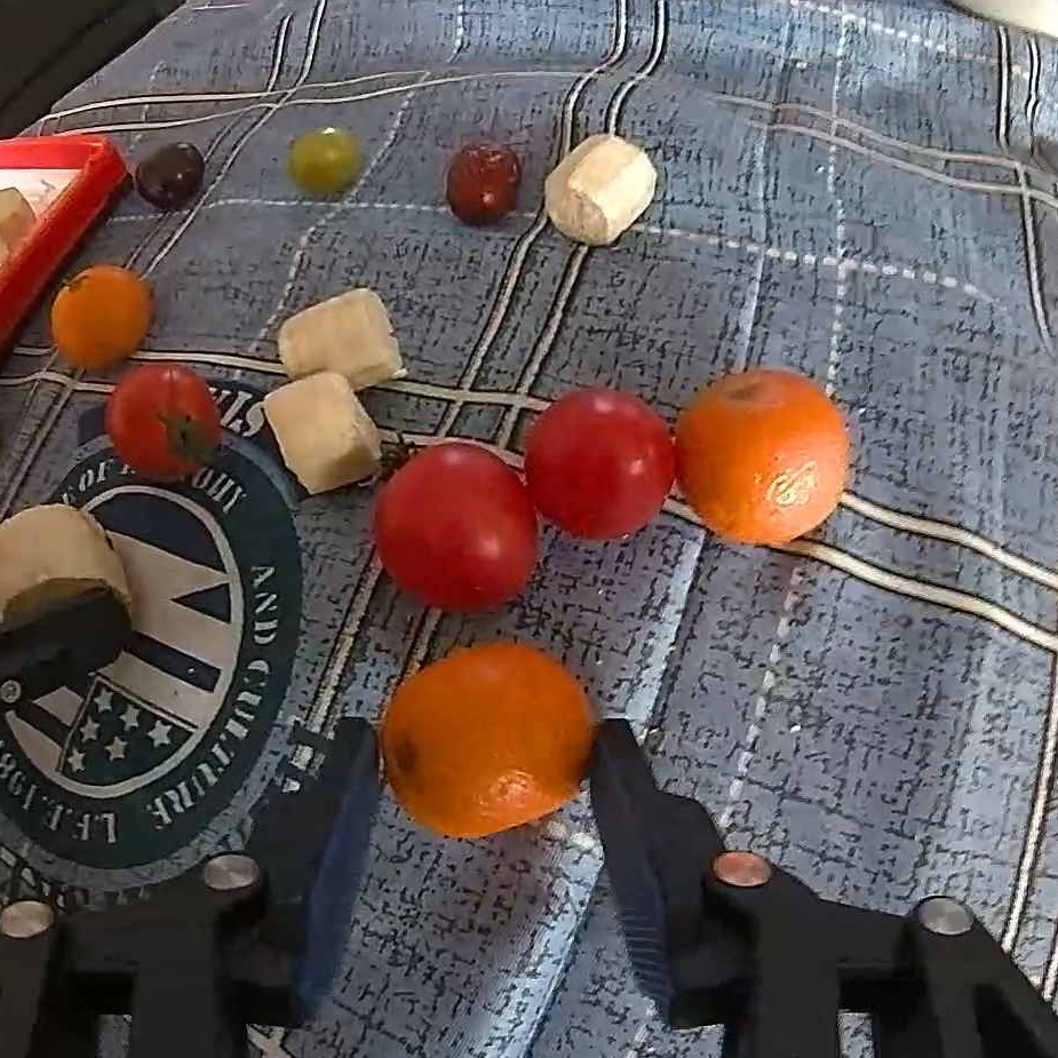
- Cutting a taut straight cable from the camera to each object, which object, the green grape at (324, 159) or the orange at (490, 732), gets the longer cable?
- the green grape
- If depth keying removed only the more distant of the green grape at (324, 159) and the orange at (490, 732), would the orange at (490, 732) disappear from the picture?
- no
- If you read the image row by row starting at the bottom edge, which of the orange at (490, 732) or the brown date at (483, 175) comes up first?
- the orange
- If a horizontal line swept down the image from its top edge, which would it touch first, the orange at (490, 732) or the green grape at (324, 159)?
- the green grape
- In the picture, if the brown date at (483, 175) slid a little to the right, would the sideways gap between the brown date at (483, 175) and the green grape at (324, 159) widen?
- yes
- If the green grape at (324, 159) slid steadily leftward across the picture while the orange at (490, 732) stayed put, would their side-to-side gap shrink at first?
- no
